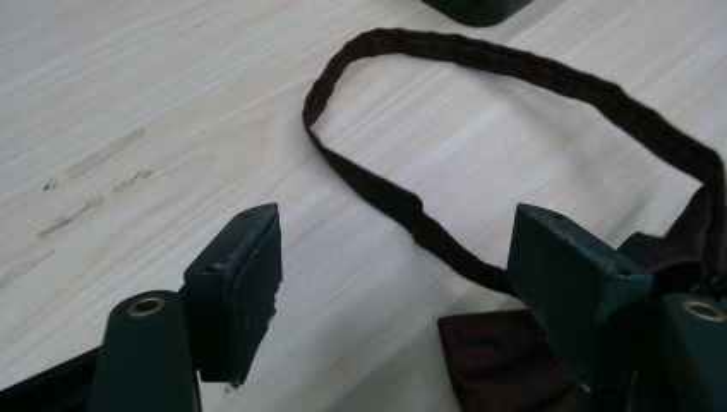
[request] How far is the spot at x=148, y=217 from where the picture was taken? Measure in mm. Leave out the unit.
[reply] 158
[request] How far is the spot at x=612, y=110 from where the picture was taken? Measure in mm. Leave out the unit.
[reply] 158
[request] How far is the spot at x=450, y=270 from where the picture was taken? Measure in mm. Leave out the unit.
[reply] 137
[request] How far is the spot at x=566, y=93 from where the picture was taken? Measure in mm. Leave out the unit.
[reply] 167
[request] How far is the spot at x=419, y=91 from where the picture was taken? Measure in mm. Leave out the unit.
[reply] 179
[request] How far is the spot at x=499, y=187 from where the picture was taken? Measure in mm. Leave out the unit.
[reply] 151
